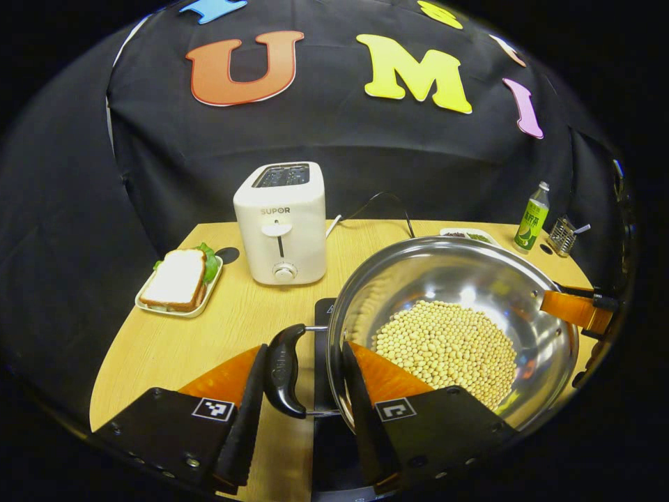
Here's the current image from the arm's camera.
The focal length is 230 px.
Tell which is farther away: the spot at pixel [317, 265] or the spot at pixel [357, 411].
Answer:
the spot at pixel [317, 265]
What's the spatial distance between the spot at pixel [357, 411] and the spot at pixel [224, 198]?
Answer:
64.0 cm
Out of the spot at pixel [367, 113] and the spot at pixel [224, 198], which is closer in?
Answer:
the spot at pixel [367, 113]
Tell me the distance from the camera to the spot at pixel [148, 182].
Answer:
47.0 cm
For this image, determine the depth of the spot at pixel [417, 261].
Answer:
23.8 cm
In the actual world, the spot at pixel [341, 157] is how far from the spot at pixel [317, 265]?
Answer:
36.8 cm
